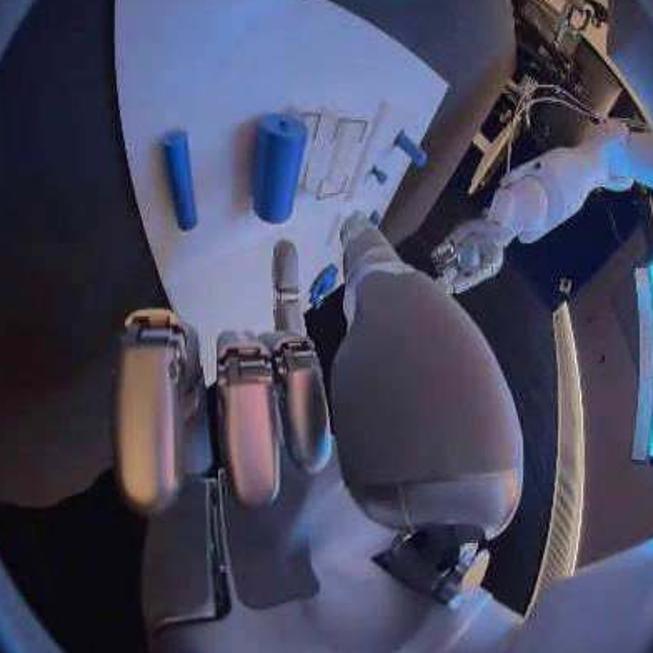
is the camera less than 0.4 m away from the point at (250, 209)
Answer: yes
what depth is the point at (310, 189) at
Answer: Estimated at 0.189 m.
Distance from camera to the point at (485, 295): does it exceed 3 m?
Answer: no
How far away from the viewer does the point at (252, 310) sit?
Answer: 0.289 m or so.
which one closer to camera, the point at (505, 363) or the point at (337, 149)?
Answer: The point at (337, 149) sits closer.
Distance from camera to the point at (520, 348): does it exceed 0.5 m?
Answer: yes
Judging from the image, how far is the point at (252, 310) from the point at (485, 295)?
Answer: Just about 1.591 m.
